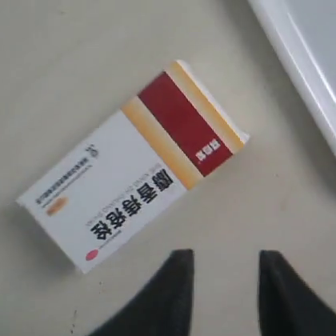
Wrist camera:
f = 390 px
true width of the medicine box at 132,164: 59 mm
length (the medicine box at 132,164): 125 mm
